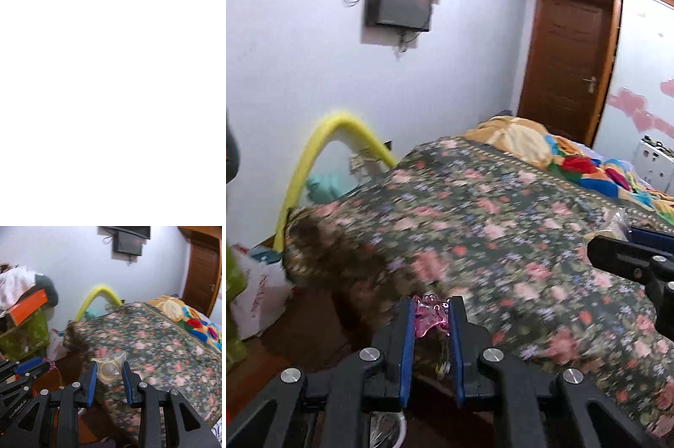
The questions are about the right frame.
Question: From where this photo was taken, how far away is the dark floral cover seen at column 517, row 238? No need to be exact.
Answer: That's 55 centimeters.

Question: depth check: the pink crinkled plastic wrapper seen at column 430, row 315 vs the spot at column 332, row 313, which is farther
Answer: That's the spot at column 332, row 313.

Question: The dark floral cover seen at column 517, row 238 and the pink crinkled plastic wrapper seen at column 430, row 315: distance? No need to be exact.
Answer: roughly 46 centimeters

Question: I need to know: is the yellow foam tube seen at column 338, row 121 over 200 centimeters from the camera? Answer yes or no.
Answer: no

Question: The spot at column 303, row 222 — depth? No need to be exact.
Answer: Somewhere near 50 centimeters.

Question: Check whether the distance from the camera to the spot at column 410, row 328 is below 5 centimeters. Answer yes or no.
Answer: no

